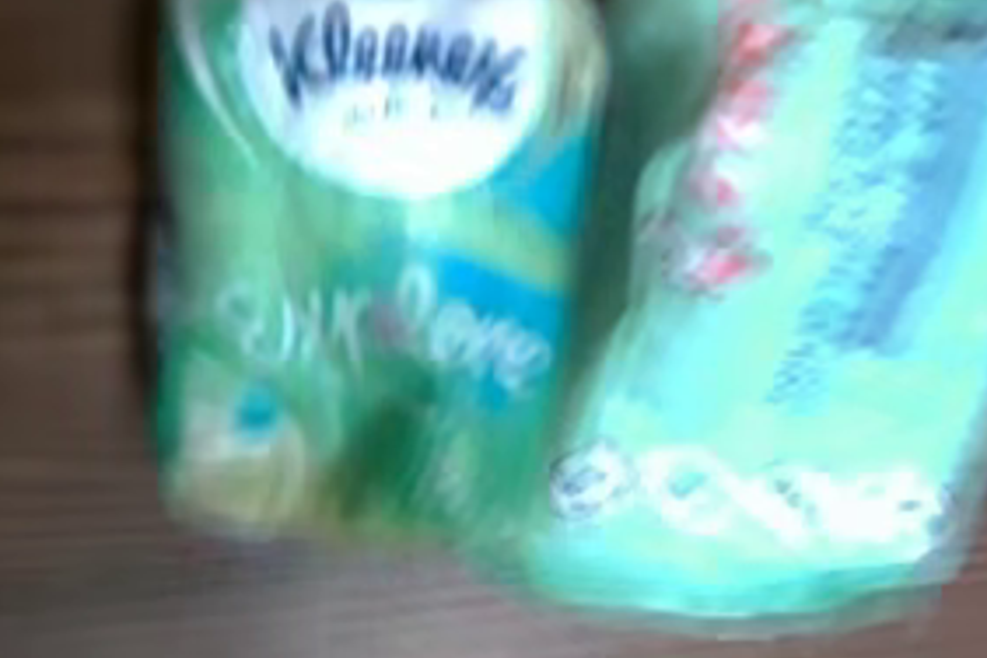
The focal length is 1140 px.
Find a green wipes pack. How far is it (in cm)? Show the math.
Location: (376, 89)
Opposite edges: (173, 238), (571, 260)
Span in pixels = √((571 − 173)² + (260 − 238)²) = 399 px
Physical span ≈ 4.9 cm
Depth = focal length × physical span ÷ span in pixels = 1140 × 4.9 ÷ 399 = 14.0 cm
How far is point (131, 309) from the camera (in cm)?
16.6
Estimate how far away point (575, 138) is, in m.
0.14
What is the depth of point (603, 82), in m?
0.14
